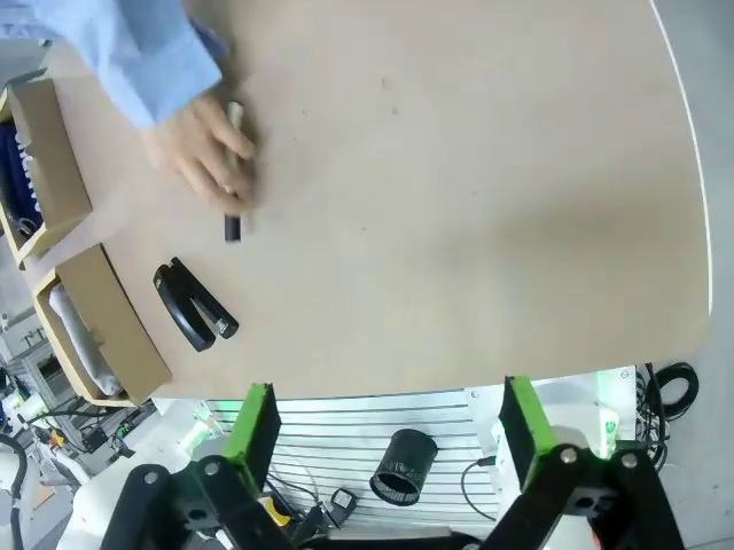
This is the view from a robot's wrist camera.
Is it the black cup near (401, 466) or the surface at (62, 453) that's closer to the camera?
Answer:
The black cup near (401, 466).
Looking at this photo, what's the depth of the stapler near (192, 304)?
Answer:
Approx. 45.2 cm.
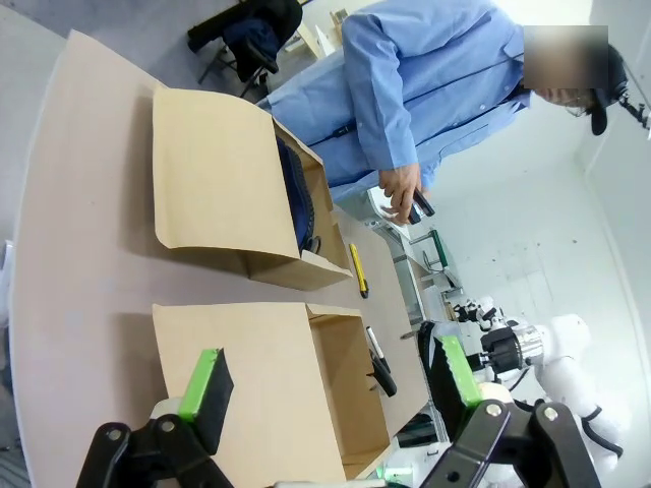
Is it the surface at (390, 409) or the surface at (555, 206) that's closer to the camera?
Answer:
The surface at (390, 409).
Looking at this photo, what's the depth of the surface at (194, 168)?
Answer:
Approx. 39.0 cm.
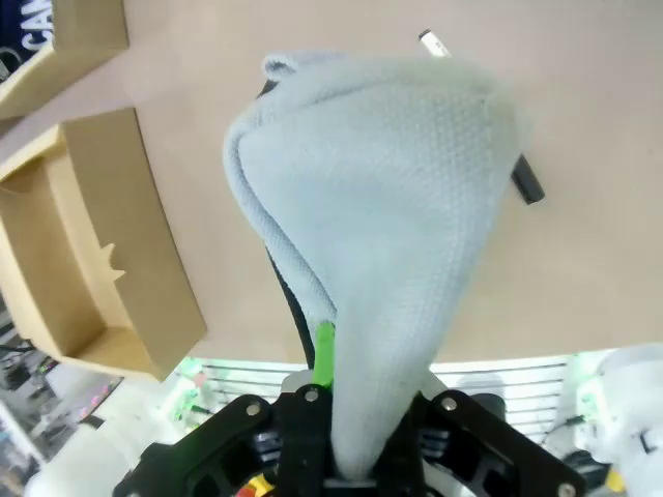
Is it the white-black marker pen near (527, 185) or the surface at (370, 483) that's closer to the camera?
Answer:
The surface at (370, 483).
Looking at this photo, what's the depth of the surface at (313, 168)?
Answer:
Approx. 9.0 cm.
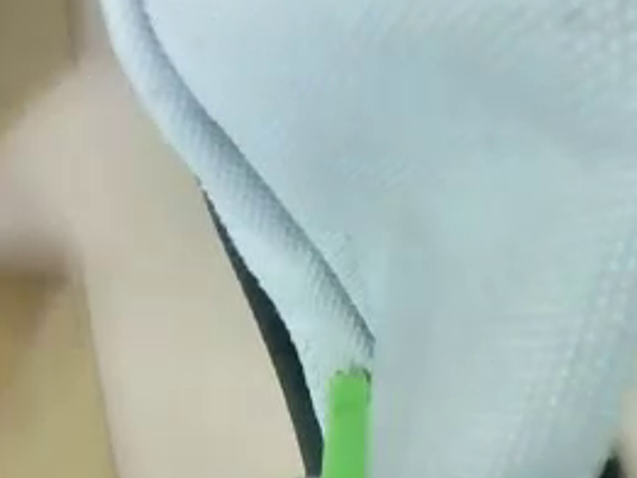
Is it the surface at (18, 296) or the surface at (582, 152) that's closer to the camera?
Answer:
The surface at (582, 152).
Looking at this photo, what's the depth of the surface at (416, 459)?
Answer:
Approx. 9.3 cm.
